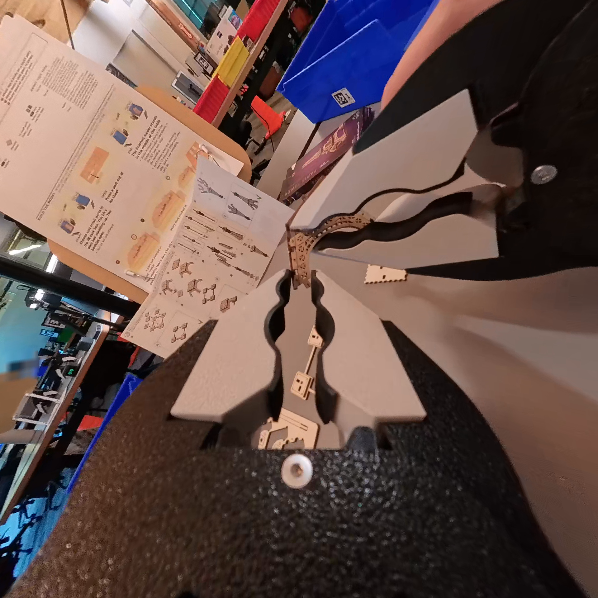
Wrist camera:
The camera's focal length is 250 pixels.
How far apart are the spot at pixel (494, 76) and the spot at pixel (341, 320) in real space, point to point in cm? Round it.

approx. 9cm

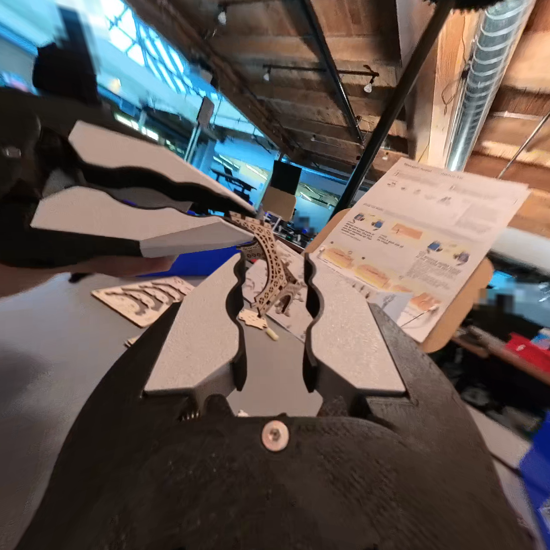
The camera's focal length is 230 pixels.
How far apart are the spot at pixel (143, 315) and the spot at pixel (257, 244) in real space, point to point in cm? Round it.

approx. 23cm

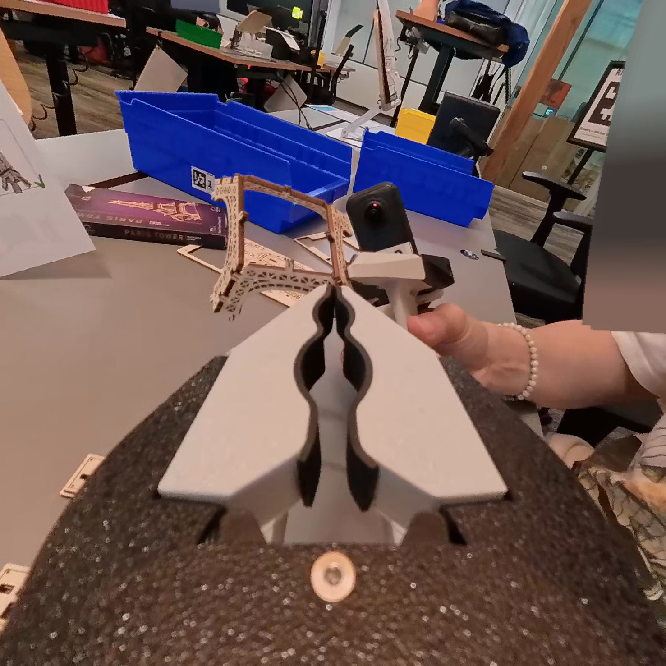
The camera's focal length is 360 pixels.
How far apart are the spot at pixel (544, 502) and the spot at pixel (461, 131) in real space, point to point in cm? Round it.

approx. 105cm

